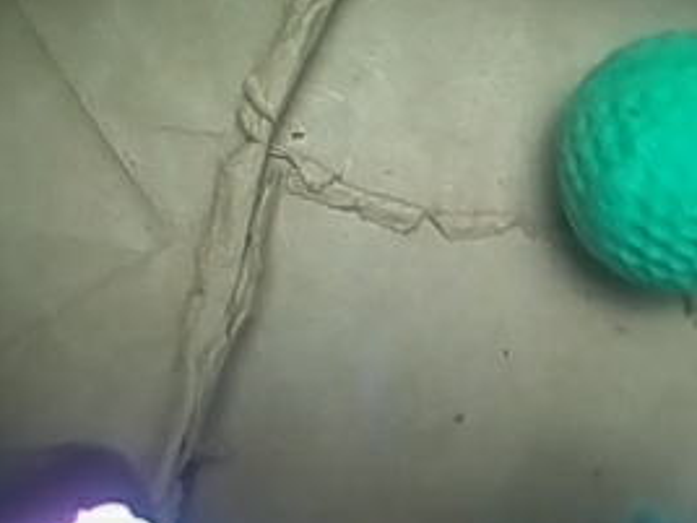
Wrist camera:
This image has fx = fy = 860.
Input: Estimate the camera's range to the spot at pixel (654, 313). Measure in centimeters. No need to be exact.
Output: Depth: 15cm.
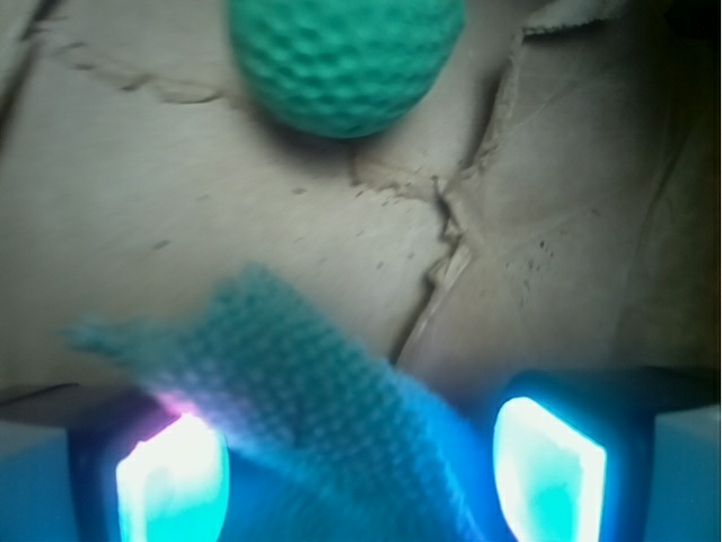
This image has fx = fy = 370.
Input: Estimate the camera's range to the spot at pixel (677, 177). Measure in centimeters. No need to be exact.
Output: Depth: 9cm.
